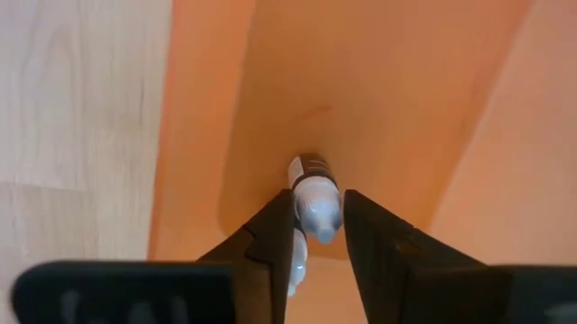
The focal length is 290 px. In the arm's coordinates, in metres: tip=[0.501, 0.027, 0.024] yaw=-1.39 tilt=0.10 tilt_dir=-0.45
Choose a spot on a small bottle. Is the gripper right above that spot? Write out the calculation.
Small bottle: pixel (311, 180)
Where the gripper would land: (317, 212)
Offset right in the picture ≈ -0.003 m
Offset up in the picture ≈ 0.013 m
Picture right, in the arm's axes = (cos(yaw), sin(yaw)) = (cos(-1.39), sin(-1.39)) = (0.180, -0.984)
Picture up, in the arm's axes = (-sin(yaw), cos(yaw)) = (0.984, 0.180)
Move = offset right × picture right + offset up × picture up = -0.003 × (0.180, -0.984) + 0.013 × (0.984, 0.180) = (0.012, 0.005) m
Goal = tip + move = (0.501, 0.027) + (0.012, 0.005) = (0.513, 0.032) m
Length of the move = √(0.012² + 0.005²) = 0.013 m
Lined up (within 0.02 m)? 0.013 < 0.02, so yes
